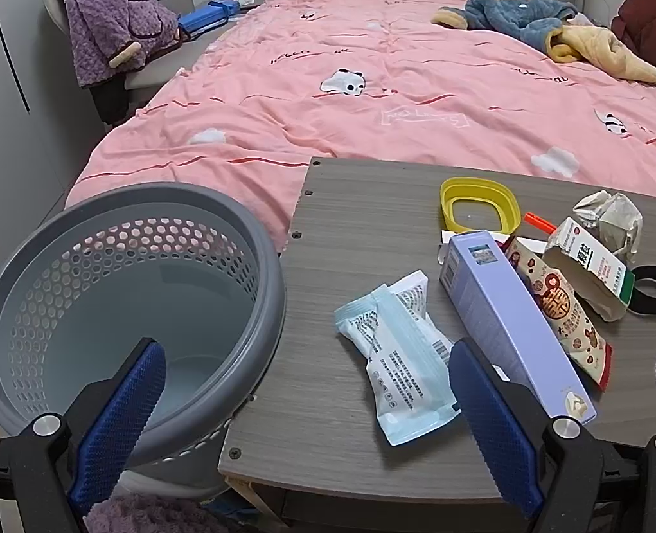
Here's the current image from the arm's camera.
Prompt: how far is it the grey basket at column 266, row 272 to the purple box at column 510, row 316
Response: ~16.2cm

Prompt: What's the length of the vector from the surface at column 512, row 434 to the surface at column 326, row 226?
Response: approx 27.3cm

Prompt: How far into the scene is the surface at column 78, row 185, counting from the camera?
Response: Depth: 61.1cm.

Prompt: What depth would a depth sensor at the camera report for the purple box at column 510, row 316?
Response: 21.5cm from the camera.

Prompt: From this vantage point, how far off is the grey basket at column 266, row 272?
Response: The grey basket at column 266, row 272 sits about 27.1cm away.

